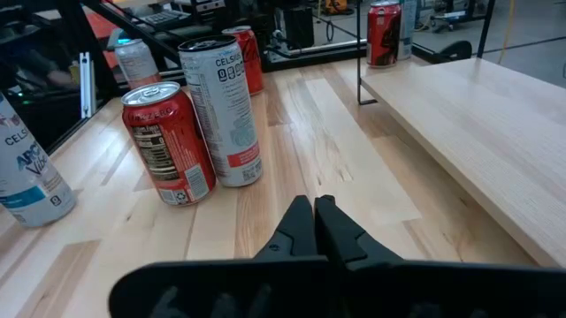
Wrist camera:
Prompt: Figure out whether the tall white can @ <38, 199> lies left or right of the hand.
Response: left

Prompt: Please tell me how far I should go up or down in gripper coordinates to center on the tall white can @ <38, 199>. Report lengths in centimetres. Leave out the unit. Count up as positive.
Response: -9.1

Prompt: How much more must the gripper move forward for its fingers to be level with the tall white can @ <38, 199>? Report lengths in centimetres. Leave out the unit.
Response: 17.5

